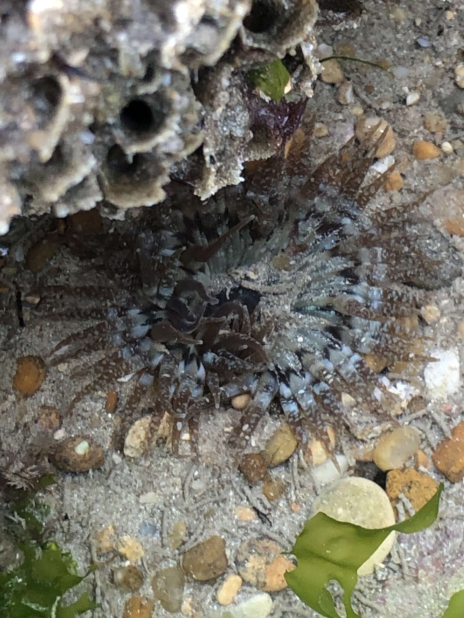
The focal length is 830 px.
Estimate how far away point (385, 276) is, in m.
0.178
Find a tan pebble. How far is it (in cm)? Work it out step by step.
Position in the image: (263, 564)
Endpoints: (242, 543), (286, 586)
Size in pixels = √((286 − 242)² + (586 − 543)²) = 62 px
Physical size ≈ 1.3 cm
Distance = focal length × physical size ÷ size in pixels = 830 × 1.3 ÷ 62 = 17.4 cm
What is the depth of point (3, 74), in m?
0.109
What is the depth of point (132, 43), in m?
0.112
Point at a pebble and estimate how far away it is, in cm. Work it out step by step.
Position in the image: (360, 512)
Endpoints: (339, 482), (388, 553)
Size in pixels = √((388 − 339)² + (553 − 482)²) = 86 px
Physical size ≈ 1.8 cm
Distance = focal length × physical size ÷ size in pixels = 830 × 1.8 ÷ 86 = 17.4 cm
